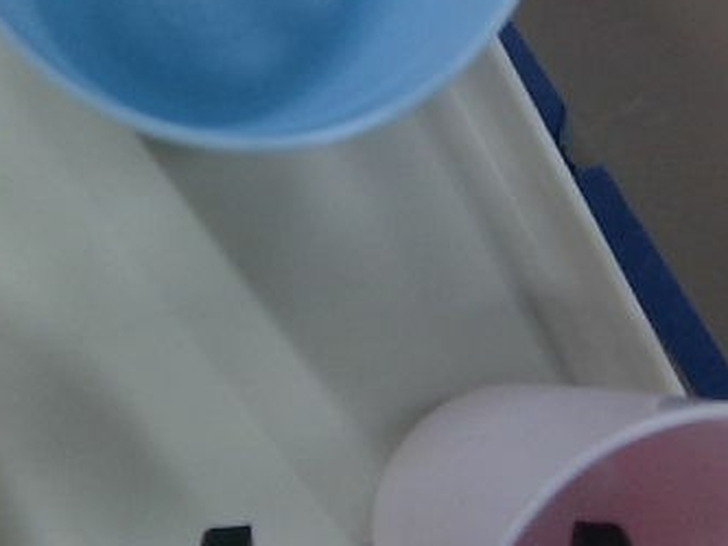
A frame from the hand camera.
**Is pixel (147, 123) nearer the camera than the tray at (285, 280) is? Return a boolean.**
true

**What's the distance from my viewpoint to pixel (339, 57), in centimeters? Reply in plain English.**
It's roughly 18.5 cm from the lens.

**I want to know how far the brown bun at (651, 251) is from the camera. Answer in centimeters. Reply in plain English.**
This image doesn't seem to have a brown bun in it.

